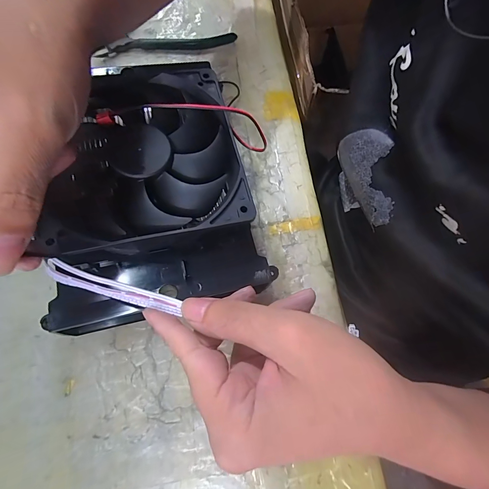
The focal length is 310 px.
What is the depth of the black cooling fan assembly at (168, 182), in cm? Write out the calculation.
Edges: (123, 69), (182, 300)
Physical span ≈ 15.3 cm
Apparent span = √((182 - 123)² + (300 - 69)²) = 238 px
Distance from the camera = focal length · physical span / apparent span = 310 · 15.3 / 238 = 19.9 cm
